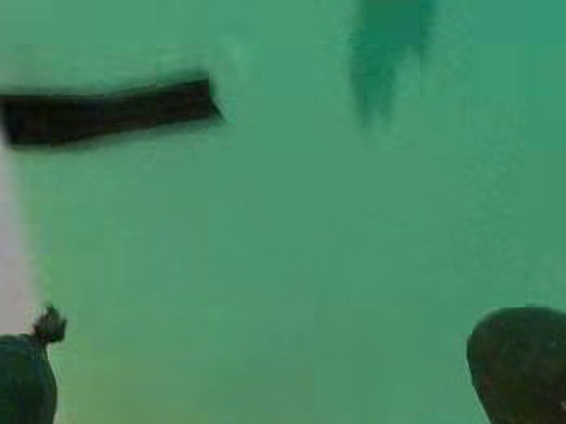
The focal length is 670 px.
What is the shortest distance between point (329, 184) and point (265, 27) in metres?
0.05

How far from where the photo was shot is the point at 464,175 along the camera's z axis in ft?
0.69

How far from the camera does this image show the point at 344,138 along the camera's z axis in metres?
0.20

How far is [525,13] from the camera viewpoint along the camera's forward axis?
18.8 cm

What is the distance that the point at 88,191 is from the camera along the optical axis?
197mm

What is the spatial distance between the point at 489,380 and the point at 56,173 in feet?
0.46

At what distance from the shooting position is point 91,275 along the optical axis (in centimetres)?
21.1

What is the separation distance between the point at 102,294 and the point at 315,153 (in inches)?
3.23

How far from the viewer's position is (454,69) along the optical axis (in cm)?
19.3

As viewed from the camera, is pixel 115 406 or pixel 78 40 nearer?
pixel 78 40

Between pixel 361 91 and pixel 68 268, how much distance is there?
4.10 inches

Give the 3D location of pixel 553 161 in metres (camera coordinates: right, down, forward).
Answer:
(0.080, -0.014, 0.211)

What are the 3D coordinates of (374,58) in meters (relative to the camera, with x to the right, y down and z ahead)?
(0.024, -0.041, 0.188)

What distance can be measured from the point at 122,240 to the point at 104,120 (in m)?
0.04

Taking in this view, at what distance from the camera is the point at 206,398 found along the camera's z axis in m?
0.24

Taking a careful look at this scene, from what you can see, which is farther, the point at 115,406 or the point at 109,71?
the point at 115,406

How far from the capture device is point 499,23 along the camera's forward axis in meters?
0.19

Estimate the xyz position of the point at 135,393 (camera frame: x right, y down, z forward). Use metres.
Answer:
(-0.053, 0.066, 0.236)

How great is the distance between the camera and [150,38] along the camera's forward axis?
0.18 m

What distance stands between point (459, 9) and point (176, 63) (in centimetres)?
7.4

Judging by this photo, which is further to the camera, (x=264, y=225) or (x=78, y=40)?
(x=264, y=225)
